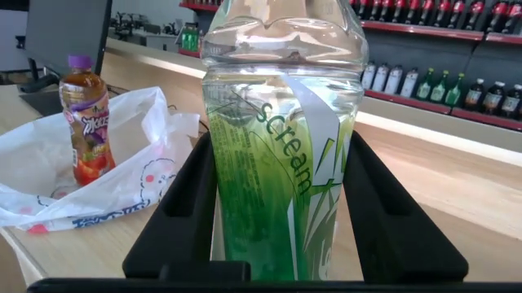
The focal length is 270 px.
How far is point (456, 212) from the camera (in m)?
0.501
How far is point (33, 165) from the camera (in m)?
0.448
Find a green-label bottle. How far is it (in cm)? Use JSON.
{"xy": [425, 85], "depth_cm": 171.0}
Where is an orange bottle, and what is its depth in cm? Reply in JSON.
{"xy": [84, 94], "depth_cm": 40.2}
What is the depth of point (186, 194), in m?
0.086
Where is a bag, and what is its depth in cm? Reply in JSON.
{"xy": [46, 204], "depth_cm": 37.8}
